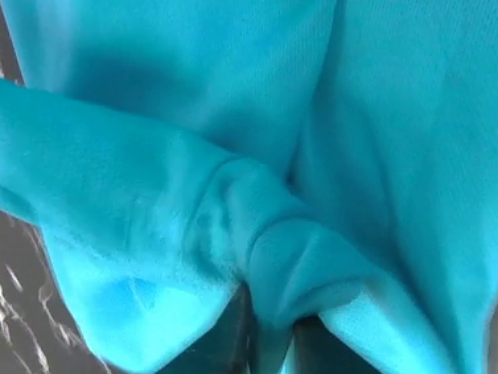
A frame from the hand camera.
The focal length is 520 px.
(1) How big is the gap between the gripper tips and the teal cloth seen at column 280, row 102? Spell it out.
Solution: six centimetres
